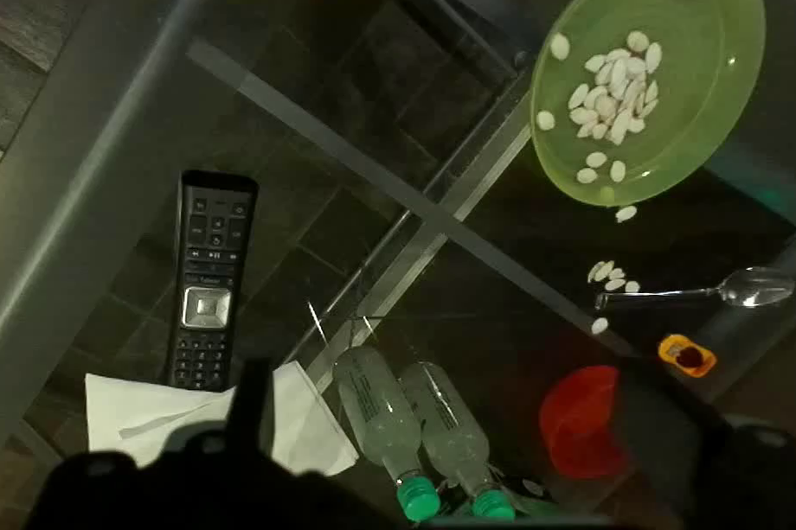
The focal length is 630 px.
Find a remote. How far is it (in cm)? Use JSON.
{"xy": [209, 280], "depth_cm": 45.3}
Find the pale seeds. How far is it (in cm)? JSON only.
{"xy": [618, 86], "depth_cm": 47.0}
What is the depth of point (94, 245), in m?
0.458
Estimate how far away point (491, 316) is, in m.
0.579
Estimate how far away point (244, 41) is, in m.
0.414
